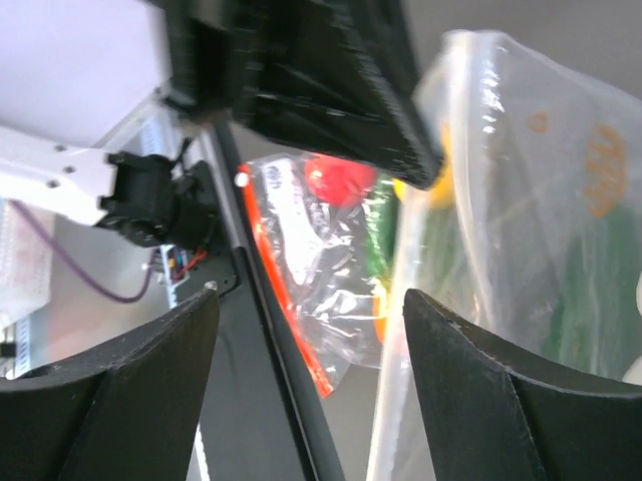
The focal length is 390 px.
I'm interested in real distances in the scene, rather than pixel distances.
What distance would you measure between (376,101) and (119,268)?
57.7 cm

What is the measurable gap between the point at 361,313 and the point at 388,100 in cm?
25.1

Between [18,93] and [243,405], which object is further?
[18,93]

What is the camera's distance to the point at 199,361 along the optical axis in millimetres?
122

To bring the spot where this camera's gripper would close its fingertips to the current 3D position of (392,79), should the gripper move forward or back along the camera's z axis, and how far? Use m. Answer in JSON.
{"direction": "back", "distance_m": 0.025}

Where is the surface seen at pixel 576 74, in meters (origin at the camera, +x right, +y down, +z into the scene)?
(0.215, -0.143, 0.328)

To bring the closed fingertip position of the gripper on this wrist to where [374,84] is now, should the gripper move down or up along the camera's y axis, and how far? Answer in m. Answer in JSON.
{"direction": "up", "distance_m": 0.071}

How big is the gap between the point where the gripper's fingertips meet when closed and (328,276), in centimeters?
22.4

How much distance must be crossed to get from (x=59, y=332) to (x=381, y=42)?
0.715 meters

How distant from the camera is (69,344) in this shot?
2.020ft

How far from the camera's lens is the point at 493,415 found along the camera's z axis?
76 mm

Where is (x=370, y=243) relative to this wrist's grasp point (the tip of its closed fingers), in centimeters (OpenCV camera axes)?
(4.8, -2.1, 20.5)

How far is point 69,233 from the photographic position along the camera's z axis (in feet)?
2.284

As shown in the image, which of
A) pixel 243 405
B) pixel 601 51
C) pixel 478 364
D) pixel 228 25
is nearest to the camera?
pixel 478 364

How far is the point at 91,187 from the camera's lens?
1.194 ft

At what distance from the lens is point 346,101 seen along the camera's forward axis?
14.0 centimetres

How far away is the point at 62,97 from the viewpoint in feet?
2.067

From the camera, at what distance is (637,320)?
0.901 feet

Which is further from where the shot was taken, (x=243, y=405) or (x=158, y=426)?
(x=243, y=405)

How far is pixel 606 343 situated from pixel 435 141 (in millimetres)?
234

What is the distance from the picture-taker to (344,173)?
37.0cm

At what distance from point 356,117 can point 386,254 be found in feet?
0.687

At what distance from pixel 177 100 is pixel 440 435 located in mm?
133

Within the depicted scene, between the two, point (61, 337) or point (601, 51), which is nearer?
point (601, 51)

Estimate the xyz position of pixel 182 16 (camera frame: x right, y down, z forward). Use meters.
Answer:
(-0.038, -0.063, 0.108)

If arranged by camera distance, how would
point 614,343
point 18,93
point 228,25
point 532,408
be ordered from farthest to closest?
point 18,93 → point 614,343 → point 228,25 → point 532,408

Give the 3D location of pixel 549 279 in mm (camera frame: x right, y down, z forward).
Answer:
(176, 27, 300)
